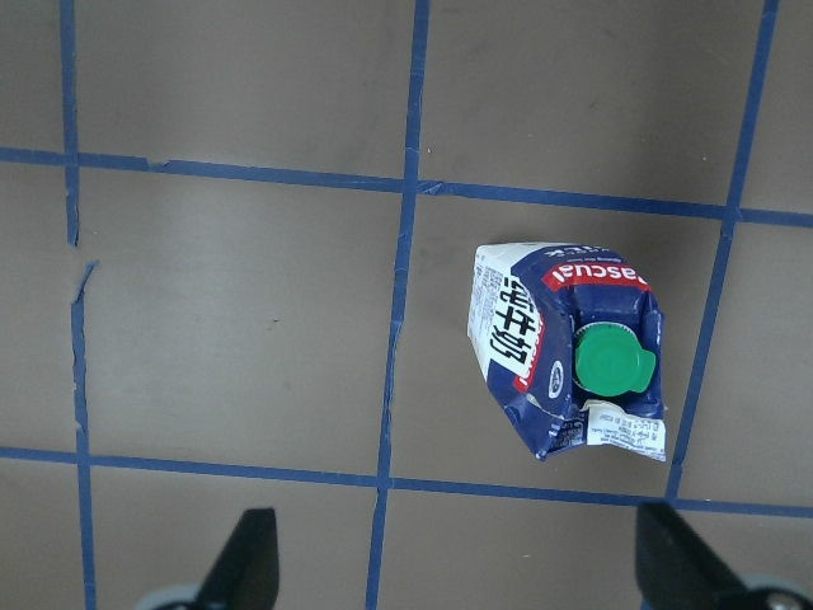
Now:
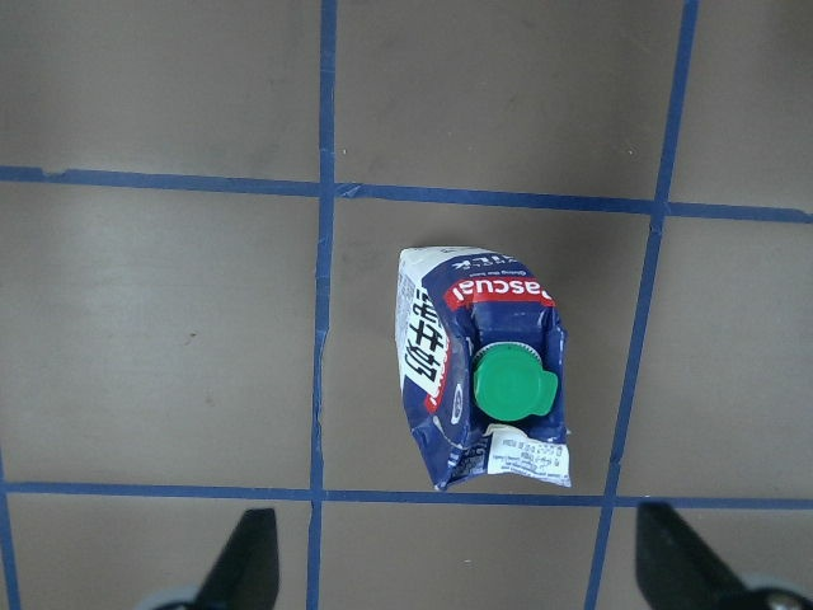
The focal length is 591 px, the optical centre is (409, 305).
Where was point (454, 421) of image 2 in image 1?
[552, 395]
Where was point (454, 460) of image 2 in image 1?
[555, 431]
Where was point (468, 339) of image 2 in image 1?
[571, 317]
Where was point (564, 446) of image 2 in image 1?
[661, 421]
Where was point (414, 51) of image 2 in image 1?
[500, 57]
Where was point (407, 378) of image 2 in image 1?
[492, 361]
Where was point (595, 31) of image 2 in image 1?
[674, 41]
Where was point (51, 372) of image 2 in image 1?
[140, 352]
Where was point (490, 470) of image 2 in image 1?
[590, 441]
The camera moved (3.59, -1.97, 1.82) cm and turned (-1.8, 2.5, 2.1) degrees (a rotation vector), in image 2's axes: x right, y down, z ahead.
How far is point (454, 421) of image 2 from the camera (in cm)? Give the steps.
Same point in image 1: (552, 395)
Lens distortion: small
Without the rotation = (552, 395) rotated by (1.8, -2.5, -2.1) degrees = (527, 371)
Shift in x = 527 - 454 = 73 px
Pixels from centre = 527 - 409 = 118 px
Depth = (focal length * move right - pixels from centre * move ahead) / shift = (591 * 3.59 - 118 * 1.82) / 73 = (2121.69 - 214.76) / 73 = 1906.93 / 73 = 26.1 cm
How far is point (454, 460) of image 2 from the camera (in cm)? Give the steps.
Same point in image 1: (555, 431)
Lens distortion: small
Without the rotation = (555, 431) rotated by (1.8, -2.5, -2.1) degrees = (531, 406)
Shift in x = 531 - 454 = 77 px
Pixels from centre = 531 - 409 = 122 px
Depth = (focal length * move right - pixels from centre * move ahead) / shift = (591 * 3.59 - 122 * 1.82) / 77 = (2121.69 - 222.04) / 77 = 1899.65 / 77 = 24.7 cm
